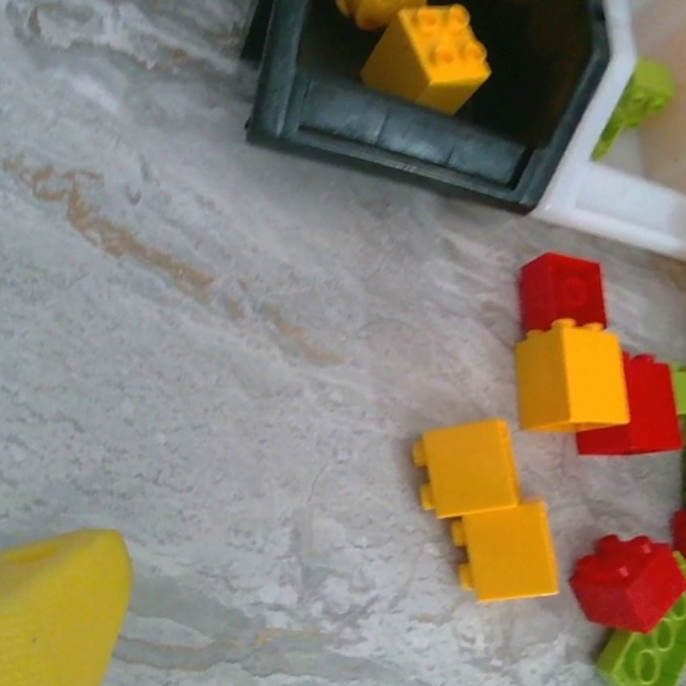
[request] To keep the part of the black bin at x=495, y=153 in the shot while discarding one half, right or left, which half goes?
[reply] left
[request] Would a small pan to the left move the black bin at x=495, y=153 closer to the edge of the picture?
[reply] yes
